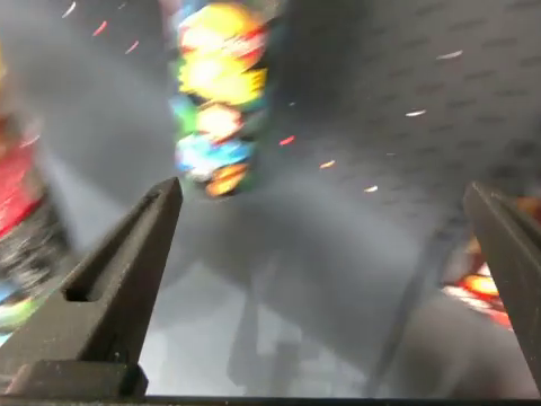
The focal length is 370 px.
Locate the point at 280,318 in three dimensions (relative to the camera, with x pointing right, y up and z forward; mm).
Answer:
(8, -96, 307)

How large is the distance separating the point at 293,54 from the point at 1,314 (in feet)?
0.94

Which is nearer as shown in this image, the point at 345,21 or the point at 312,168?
the point at 345,21

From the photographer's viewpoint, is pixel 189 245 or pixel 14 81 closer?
pixel 189 245

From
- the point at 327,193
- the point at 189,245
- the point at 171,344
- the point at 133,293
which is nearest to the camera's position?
the point at 133,293

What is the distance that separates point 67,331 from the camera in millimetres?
71

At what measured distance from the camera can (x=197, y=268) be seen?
0.33 meters

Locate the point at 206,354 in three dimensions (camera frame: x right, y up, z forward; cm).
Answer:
(-4.8, -11.5, 28.3)

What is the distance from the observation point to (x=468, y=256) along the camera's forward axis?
1.050 ft

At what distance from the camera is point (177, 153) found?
406mm

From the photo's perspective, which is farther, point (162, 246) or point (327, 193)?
point (327, 193)

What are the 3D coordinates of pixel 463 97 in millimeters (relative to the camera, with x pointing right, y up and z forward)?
(148, 81, 271)

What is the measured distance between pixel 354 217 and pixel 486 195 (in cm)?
28.0

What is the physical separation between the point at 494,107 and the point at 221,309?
0.27 meters

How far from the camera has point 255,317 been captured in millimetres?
305

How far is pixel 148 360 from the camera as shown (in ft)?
0.91

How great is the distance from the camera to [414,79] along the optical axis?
286 mm

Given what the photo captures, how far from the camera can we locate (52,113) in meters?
0.42

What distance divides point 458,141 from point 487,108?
1.44 inches

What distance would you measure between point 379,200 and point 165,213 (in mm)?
312

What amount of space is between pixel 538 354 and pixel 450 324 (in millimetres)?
276

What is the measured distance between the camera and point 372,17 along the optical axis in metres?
0.28

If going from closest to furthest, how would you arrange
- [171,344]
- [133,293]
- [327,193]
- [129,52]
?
[133,293] → [171,344] → [327,193] → [129,52]
